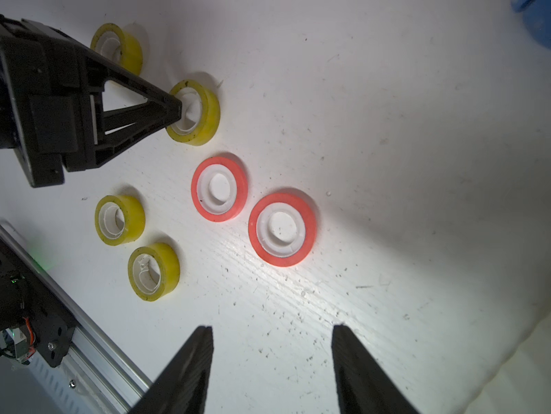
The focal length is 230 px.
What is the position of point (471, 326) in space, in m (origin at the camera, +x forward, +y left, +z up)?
(0.150, -0.124, -0.070)

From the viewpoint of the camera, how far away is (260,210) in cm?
18.1

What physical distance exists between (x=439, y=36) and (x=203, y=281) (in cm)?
24.3

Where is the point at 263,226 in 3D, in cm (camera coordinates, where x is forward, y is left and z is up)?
(18.7, 0.9, -1.4)

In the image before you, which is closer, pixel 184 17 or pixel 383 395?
pixel 383 395

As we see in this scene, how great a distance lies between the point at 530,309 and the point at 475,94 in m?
0.122

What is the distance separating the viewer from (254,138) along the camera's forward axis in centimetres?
18.7

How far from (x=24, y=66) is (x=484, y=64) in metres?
0.238

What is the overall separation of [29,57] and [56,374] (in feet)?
1.195

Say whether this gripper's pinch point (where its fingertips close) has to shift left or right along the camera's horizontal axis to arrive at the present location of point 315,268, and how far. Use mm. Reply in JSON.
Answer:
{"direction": "right", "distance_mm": 32}

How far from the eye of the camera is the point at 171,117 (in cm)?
17.2

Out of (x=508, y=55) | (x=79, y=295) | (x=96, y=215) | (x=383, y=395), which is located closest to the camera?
(x=383, y=395)

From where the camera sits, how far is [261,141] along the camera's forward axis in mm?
185

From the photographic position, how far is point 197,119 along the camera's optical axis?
0.189 metres

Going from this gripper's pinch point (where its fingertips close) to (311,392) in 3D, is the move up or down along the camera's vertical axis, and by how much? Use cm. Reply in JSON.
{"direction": "down", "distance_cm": 8.7}

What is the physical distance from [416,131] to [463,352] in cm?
13.6

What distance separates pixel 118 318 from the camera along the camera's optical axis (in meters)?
0.252

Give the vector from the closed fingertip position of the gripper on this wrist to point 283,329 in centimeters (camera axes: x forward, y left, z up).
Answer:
(9.5, -0.8, -4.4)

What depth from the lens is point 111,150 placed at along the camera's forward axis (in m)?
0.140

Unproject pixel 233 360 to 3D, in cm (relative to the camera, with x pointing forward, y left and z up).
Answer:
(20.8, 3.8, -12.8)

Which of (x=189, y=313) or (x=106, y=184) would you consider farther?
(x=106, y=184)

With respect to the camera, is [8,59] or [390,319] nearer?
[8,59]

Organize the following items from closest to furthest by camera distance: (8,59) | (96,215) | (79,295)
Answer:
1. (8,59)
2. (96,215)
3. (79,295)

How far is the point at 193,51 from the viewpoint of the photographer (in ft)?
0.654

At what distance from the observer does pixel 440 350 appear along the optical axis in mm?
157

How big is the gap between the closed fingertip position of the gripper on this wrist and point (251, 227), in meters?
0.097

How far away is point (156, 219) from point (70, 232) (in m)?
0.134
